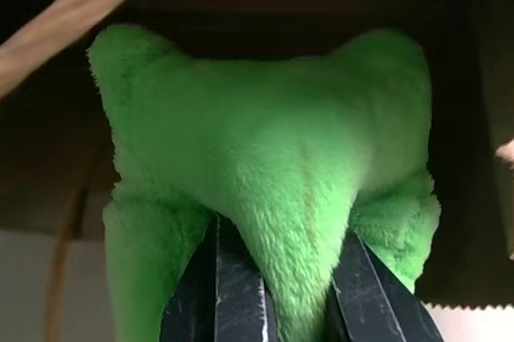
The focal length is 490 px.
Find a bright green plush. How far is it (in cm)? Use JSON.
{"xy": [303, 148], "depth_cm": 7.2}
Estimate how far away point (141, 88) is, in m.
0.090
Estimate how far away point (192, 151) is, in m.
0.080
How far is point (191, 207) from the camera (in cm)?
9.0
